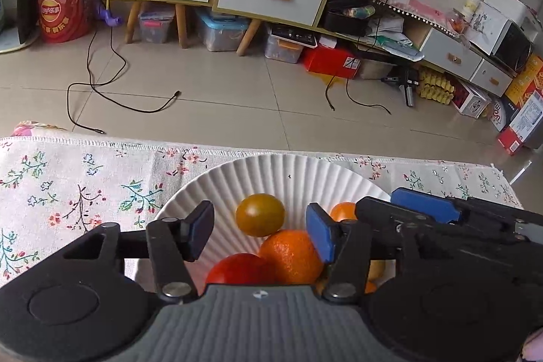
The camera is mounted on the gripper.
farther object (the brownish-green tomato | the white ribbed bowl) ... the white ribbed bowl
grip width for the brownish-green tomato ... 29 millimetres
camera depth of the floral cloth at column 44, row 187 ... 172 millimetres
